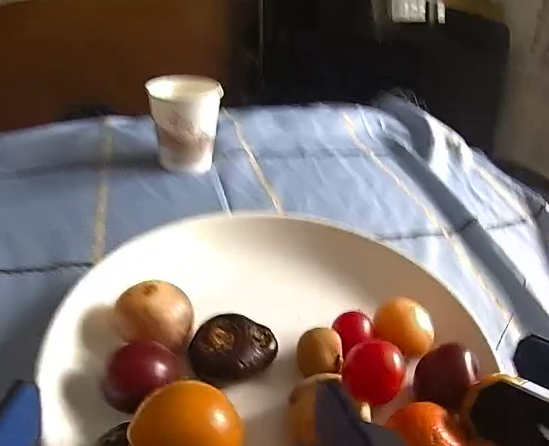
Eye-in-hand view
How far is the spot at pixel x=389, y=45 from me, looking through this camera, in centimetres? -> The spot at pixel x=389, y=45 sits about 122 cm away.
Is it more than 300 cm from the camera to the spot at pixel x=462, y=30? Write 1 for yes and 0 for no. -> 0
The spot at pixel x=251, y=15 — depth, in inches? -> Looks like 45 in.
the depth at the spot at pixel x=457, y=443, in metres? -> Depth: 0.16 m.
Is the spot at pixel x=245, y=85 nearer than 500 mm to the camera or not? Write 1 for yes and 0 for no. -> 0
